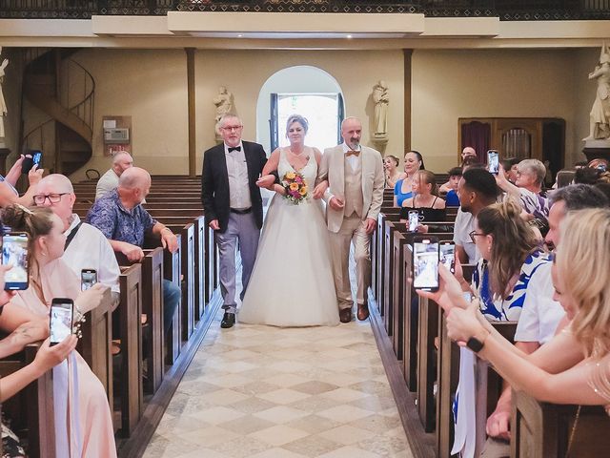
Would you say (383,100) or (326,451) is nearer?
(326,451)

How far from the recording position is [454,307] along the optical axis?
2.52m

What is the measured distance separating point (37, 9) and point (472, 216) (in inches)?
470

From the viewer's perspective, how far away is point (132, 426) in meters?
4.34

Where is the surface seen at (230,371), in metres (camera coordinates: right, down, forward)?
(-0.52, 0.99, 5.67)

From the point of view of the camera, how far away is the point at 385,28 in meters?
14.3

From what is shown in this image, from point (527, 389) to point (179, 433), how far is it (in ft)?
8.89

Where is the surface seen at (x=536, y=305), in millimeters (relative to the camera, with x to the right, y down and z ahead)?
(830, 275, 2916)

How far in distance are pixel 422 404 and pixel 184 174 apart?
41.9 ft

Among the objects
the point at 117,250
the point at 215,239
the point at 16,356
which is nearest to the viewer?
the point at 16,356

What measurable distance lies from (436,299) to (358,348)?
3.44m

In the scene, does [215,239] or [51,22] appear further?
[51,22]

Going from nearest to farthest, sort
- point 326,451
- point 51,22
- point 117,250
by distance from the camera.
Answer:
point 326,451 → point 117,250 → point 51,22

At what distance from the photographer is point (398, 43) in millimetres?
15344

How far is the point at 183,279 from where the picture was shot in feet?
20.7

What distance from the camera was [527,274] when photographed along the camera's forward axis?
328cm

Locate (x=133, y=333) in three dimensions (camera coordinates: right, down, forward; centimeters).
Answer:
(-93, 57, 443)

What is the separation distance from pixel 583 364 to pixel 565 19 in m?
14.0

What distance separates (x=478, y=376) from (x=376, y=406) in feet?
6.29

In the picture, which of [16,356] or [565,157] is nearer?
[16,356]

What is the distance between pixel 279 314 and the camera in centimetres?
688

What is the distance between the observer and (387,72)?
16469mm

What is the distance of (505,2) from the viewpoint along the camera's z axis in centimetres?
1625
